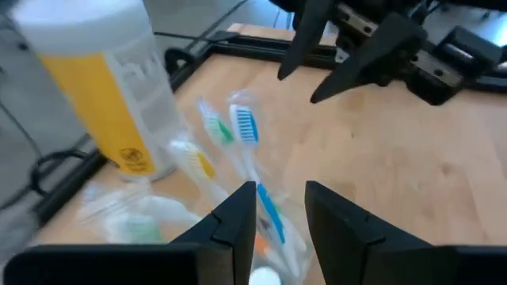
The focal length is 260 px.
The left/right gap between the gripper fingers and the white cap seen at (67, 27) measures 16.1 centimeters to the left.
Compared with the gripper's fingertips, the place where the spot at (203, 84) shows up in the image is higher.
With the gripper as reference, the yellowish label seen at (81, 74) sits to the left.
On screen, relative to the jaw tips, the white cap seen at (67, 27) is higher.
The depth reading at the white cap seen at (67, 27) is 20.3 centimeters.
